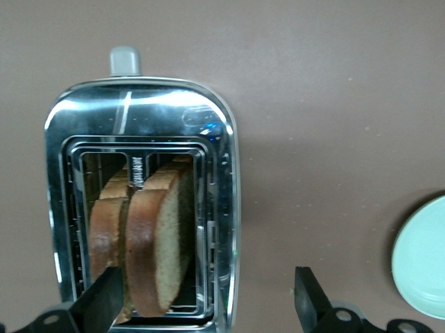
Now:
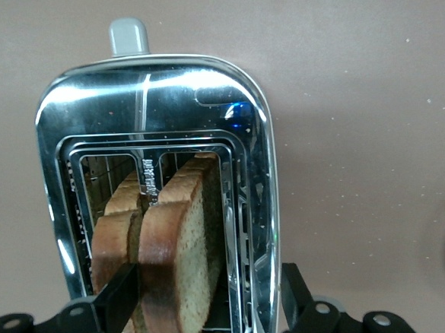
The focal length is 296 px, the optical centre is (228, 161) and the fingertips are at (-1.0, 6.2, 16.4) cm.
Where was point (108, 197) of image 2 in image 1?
[97, 190]
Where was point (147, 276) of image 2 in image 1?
[133, 243]
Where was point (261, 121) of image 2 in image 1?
[228, 133]
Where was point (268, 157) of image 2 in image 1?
[231, 160]
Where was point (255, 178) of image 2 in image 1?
[221, 175]
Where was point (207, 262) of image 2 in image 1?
[179, 247]
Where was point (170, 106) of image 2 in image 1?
[158, 116]
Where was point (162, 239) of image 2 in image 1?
[145, 214]
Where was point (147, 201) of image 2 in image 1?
[133, 191]
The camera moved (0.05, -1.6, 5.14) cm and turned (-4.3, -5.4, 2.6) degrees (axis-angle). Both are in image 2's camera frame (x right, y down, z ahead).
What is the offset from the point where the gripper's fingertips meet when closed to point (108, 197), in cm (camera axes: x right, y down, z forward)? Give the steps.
Match in image 1: (97, 190)
Lens distortion: small
Without the rotation = (97, 190) rotated by (4.3, 5.4, -2.6) degrees = (131, 172)
Shift in y = 172 - 197 = -25 px
Pixels from centre = 172 - 161 = 11 px
Depth = (focal length * move down - pixels from centre * move ahead) / shift = (296 * (-1.6) - 11 * 5.14) / (-25) = (-473.6 - 56.54) / (-25) = -530.14 / (-25) = 21.2 cm
Right of the camera = (x - centre x) * depth / focal length = (108 - 228) * 21.2 / 296 = -8.6 cm
Down from the camera = (y - centre y) * depth / focal length = (197 - 161) * 21.2 / 296 = 2.6 cm
From the fingertips = (right, down, depth) - fingertips = (-8.6, 2.6, 21.2) - (-1.0, 6.2, 16.4) = (-7.6, -3.6, 4.8) cm
Would closing now pinch that exact spot? no
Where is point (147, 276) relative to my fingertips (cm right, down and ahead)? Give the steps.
Match in image 1: (133, 243)
Lens distortion: small
Without the rotation = (133, 243) rotated by (4.3, 5.4, -2.6) degrees = (167, 221)
Shift in y = 221 - 276 = -55 px
Pixels from centre = 221 - 161 = 60 px
Depth = (focal length * move down - pixels from centre * move ahead) / shift = (296 * (-1.6) - 60 * 5.14) / (-55) = (-473.6 - 308.4) / (-55) = -782 / (-55) = 14.2 cm
Right of the camera = (x - centre x) * depth / focal length = (147 - 228) * 14.2 / 296 = -3.9 cm
Down from the camera = (y - centre y) * depth / focal length = (276 - 161) * 14.2 / 296 = 5.5 cm
From the fingertips = (right, down, depth) - fingertips = (-3.9, 5.5, 14.2) - (-1.0, 6.2, 16.4) = (-2.9, -0.7, -2.2) cm
Would closing now pinch that exact spot? maybe
